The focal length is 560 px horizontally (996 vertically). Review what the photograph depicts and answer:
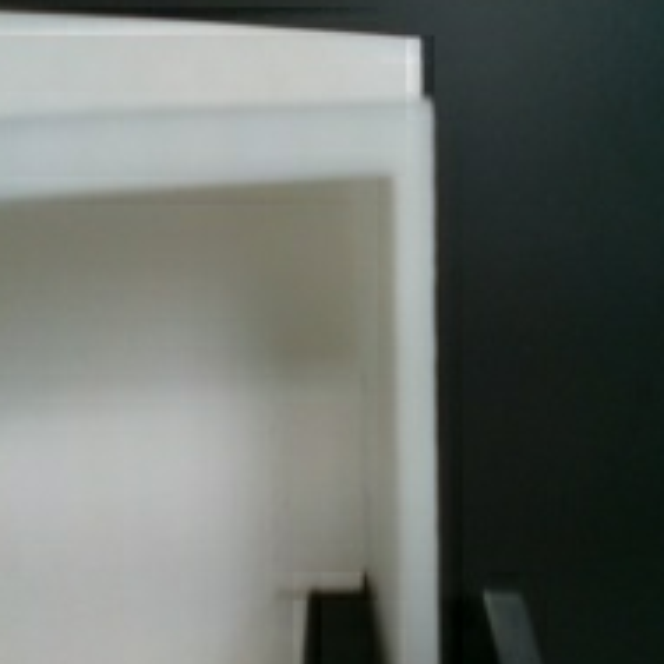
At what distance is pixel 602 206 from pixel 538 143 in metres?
0.029

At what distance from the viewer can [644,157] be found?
202mm

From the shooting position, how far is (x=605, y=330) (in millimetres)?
203

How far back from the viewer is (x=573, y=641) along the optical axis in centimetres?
20.8

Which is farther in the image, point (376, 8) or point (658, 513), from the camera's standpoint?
point (658, 513)

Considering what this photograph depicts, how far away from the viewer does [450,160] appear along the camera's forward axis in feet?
0.617

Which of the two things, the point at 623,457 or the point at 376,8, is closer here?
the point at 376,8

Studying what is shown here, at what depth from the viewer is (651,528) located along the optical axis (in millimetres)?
211

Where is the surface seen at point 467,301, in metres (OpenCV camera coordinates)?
(0.047, -0.006, 0.192)

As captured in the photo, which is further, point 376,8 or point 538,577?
point 538,577

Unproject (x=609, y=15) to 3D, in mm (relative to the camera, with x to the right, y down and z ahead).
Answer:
(99, -63, 196)

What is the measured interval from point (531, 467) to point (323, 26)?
0.374ft

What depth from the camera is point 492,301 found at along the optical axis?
0.636 feet

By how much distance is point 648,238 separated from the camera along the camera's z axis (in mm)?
204

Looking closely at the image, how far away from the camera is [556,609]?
206 millimetres

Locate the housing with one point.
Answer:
(167,411)

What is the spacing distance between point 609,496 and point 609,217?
0.059m
